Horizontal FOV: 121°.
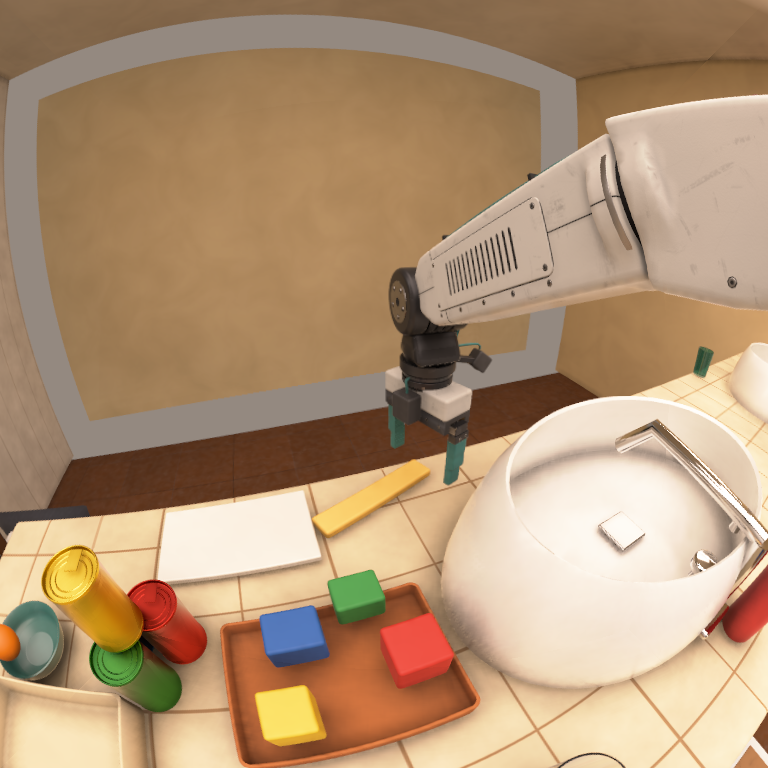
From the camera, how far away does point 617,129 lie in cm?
10.9

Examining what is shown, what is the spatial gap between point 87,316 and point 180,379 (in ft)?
2.944

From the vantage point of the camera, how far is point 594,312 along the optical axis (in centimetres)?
250.1

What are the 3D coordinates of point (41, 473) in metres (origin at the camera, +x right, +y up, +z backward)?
(-2.064, -0.539, -1.445)

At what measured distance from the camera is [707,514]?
392mm

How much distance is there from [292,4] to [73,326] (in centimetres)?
256.5

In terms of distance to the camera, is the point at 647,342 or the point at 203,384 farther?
the point at 203,384

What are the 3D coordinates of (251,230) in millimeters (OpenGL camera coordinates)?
(-904, 1047, -2213)

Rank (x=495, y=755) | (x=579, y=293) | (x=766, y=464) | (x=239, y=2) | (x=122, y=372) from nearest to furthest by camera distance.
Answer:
(x=579, y=293)
(x=495, y=755)
(x=766, y=464)
(x=239, y=2)
(x=122, y=372)

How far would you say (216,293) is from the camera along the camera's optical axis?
2.311 meters

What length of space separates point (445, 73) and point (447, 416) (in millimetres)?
2996

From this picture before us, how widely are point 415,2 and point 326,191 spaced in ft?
4.687

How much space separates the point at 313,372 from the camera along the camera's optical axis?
2831 millimetres

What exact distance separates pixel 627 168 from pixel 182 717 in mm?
524

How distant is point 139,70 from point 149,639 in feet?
9.797

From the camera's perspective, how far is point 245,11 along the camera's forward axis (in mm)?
1117

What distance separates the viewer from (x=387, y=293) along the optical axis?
275.7 centimetres

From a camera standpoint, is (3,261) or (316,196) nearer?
(3,261)

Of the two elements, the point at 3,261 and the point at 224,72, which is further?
the point at 224,72

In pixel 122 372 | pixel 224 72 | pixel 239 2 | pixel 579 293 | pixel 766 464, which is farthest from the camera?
pixel 122 372

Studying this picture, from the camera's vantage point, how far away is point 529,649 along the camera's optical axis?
245 mm

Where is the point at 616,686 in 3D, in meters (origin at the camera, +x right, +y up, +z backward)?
(0.241, -0.313, -0.226)

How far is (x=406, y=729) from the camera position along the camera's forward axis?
22.2 cm
